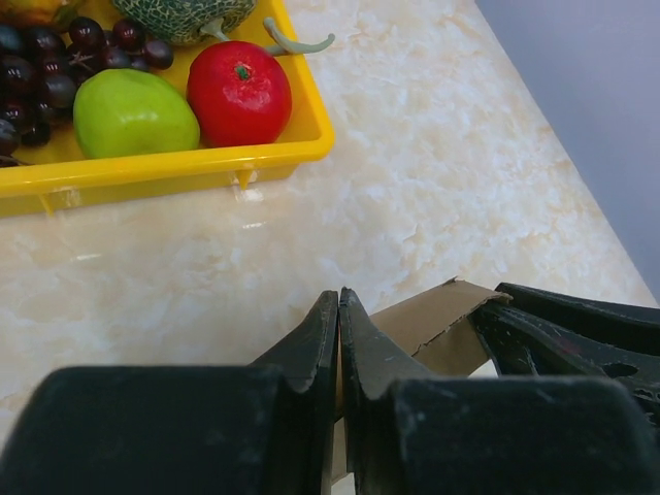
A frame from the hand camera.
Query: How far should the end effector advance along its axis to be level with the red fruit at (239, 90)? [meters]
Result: 0.169
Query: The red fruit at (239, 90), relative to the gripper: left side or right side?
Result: left
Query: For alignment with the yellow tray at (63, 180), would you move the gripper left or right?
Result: left
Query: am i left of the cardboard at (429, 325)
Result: Yep.
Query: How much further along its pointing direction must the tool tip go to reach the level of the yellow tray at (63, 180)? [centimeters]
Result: 8.0
